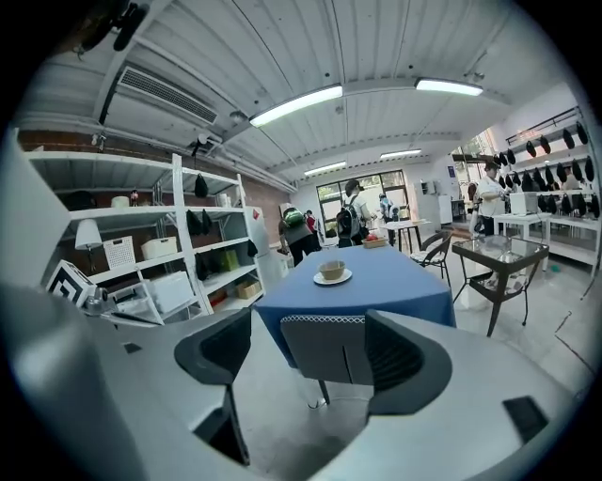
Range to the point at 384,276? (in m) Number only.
0.468
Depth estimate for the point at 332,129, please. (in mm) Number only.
2499
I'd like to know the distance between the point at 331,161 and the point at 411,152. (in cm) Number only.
240.3
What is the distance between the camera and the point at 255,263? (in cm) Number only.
205.3
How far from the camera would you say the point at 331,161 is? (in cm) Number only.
419.7
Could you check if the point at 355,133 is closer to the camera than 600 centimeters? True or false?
true
